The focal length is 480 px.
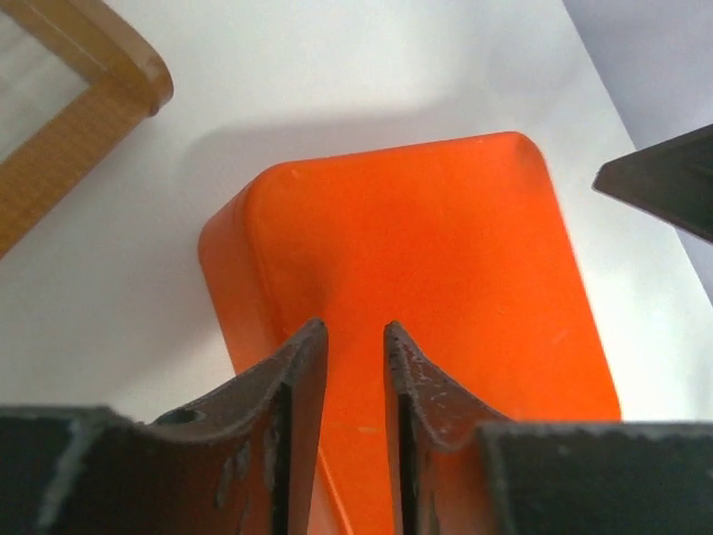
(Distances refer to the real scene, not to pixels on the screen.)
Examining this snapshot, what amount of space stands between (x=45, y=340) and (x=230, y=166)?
0.351 feet

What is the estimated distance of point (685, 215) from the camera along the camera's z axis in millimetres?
180

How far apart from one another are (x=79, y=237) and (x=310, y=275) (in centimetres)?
9.8

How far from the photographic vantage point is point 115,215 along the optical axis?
203 millimetres

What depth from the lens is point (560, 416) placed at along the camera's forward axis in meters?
0.231

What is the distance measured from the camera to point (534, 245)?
0.796 feet

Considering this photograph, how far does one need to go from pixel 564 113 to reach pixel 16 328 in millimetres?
397

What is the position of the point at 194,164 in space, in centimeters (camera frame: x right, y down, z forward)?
(-7.5, -4.8, 22.5)

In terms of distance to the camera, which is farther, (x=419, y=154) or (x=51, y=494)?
(x=419, y=154)

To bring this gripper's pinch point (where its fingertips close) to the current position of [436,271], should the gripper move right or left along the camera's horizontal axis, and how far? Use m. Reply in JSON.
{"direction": "right", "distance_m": 0.035}

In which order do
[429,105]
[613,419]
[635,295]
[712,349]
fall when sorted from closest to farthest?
1. [613,419]
2. [429,105]
3. [635,295]
4. [712,349]

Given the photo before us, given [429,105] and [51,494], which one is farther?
[429,105]

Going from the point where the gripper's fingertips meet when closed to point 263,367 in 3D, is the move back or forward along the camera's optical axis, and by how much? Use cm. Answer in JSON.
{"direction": "back", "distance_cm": 4.7}

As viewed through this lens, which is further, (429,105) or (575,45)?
(575,45)

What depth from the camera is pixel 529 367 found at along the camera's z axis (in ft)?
0.742

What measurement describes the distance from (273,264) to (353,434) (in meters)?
0.066

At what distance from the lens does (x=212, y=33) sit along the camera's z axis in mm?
240

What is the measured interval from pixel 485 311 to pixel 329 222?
0.281 ft

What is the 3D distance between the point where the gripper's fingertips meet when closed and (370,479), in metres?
0.062

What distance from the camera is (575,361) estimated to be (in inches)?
9.65

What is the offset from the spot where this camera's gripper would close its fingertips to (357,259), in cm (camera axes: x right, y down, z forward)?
(0.1, -2.2, 3.5)

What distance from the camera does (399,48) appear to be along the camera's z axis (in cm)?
30.5

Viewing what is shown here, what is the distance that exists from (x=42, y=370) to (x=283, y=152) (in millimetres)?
143

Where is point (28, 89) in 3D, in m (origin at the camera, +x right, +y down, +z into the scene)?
(-0.128, -0.069, 0.191)

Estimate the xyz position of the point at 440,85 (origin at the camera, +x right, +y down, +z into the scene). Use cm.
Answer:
(5.7, -12.2, 32.0)

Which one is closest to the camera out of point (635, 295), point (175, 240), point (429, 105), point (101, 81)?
point (101, 81)

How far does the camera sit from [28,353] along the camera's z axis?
180 millimetres
